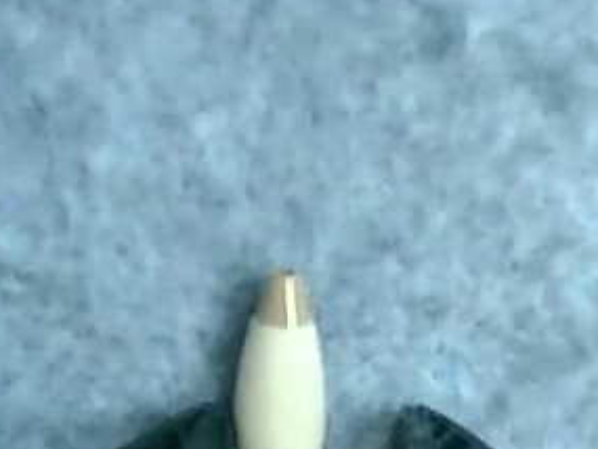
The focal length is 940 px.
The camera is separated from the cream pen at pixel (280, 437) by 11.8 cm.
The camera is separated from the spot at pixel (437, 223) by 12.1 cm.
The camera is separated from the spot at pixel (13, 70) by 11.4 cm.
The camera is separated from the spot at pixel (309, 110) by 11.6 cm.
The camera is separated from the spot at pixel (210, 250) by 12.1 cm.
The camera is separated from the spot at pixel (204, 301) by 12.3 cm.
